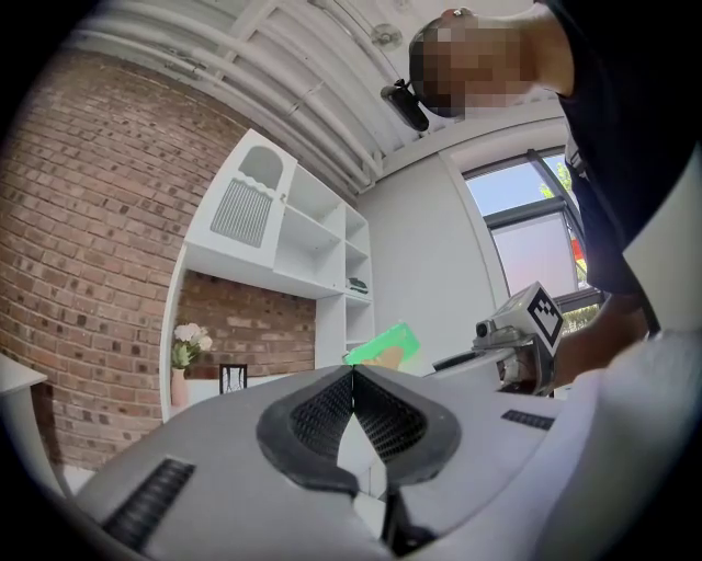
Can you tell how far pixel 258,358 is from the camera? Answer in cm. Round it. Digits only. 74
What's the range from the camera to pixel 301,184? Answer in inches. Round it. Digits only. 38
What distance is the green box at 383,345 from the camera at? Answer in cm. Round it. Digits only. 15
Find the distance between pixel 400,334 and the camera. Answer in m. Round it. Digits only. 0.16
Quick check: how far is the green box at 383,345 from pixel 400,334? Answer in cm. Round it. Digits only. 2
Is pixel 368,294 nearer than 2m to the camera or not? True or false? True.
